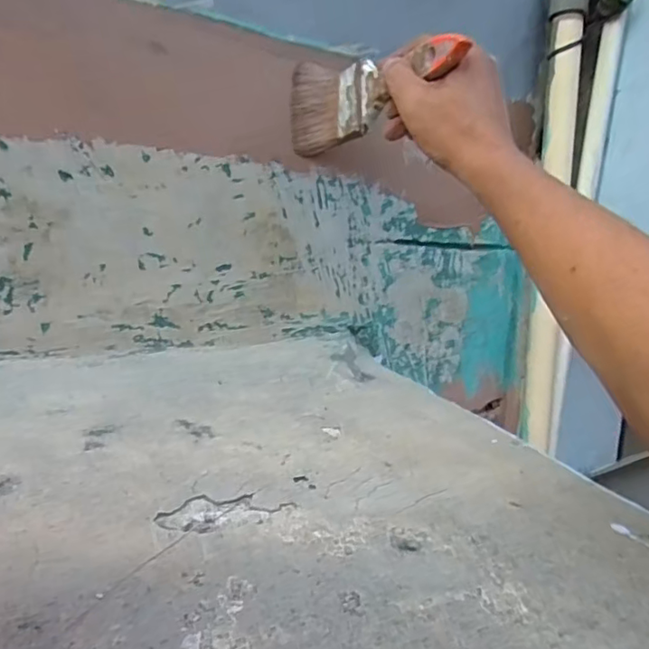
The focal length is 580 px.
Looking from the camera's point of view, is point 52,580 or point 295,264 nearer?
point 52,580

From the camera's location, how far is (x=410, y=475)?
35.7cm

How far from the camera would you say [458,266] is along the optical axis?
676mm

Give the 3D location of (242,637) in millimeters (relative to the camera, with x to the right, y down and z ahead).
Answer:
(-30, 117, 215)

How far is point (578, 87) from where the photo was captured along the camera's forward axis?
2.091 ft

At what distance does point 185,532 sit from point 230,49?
40.5cm

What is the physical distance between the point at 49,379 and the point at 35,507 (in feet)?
0.572

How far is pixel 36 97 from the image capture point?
444 millimetres

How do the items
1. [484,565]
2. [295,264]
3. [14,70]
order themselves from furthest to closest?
1. [295,264]
2. [14,70]
3. [484,565]

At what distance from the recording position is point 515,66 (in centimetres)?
65.9

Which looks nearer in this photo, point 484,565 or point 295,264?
point 484,565

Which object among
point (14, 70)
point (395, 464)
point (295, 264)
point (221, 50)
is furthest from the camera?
point (295, 264)

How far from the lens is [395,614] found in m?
0.234

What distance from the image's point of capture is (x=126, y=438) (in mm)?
369

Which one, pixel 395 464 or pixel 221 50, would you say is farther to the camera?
pixel 221 50

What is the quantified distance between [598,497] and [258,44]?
1.469 feet

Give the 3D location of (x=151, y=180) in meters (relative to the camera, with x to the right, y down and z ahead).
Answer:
(-0.146, -0.121, 0.485)

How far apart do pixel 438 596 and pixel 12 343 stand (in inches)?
14.64

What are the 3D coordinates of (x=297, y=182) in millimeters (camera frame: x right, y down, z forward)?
(-26, -136, 553)

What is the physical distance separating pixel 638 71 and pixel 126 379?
24.02 inches

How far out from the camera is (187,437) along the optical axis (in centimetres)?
37.7

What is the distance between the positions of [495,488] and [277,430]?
148 mm

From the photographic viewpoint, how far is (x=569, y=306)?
1.066ft
